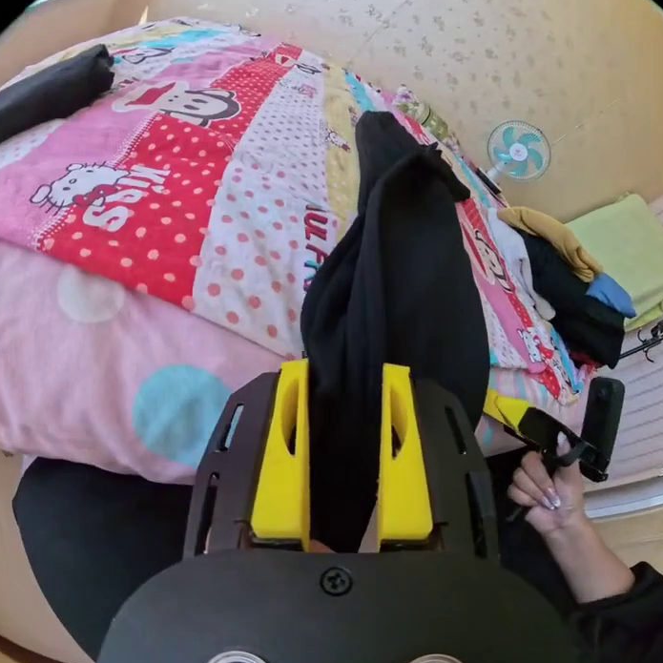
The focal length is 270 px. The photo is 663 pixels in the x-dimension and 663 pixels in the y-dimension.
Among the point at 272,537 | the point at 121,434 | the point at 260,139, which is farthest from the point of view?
the point at 260,139

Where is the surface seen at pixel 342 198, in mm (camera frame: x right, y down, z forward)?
(12, -158, 304)

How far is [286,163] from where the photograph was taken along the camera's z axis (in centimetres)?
28.8

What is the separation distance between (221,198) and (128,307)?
11.8 cm

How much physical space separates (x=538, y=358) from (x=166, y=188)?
60.3 centimetres

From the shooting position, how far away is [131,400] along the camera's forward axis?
122mm

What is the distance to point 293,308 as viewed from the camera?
0.19 m

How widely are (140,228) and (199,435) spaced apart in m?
0.14

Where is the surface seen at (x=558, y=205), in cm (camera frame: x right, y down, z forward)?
(170.5, -105.7, 152.2)

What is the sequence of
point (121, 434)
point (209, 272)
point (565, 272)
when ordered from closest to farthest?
point (121, 434), point (209, 272), point (565, 272)

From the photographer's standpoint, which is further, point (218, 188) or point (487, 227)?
point (487, 227)

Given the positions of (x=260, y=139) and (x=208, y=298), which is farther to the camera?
(x=260, y=139)

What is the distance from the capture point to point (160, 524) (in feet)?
0.40

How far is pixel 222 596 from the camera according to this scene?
3.5 centimetres

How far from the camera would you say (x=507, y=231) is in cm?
68.1

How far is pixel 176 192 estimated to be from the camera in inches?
7.36

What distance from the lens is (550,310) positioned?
64.2 cm

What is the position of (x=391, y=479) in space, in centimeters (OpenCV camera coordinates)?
(1.7, 4.2, 6.8)

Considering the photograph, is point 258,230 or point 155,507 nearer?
point 155,507

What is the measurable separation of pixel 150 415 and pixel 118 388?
2.3 centimetres

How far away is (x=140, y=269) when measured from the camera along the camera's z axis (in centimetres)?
14.1

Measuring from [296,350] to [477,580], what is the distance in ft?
0.52

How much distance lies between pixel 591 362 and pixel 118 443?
1165mm
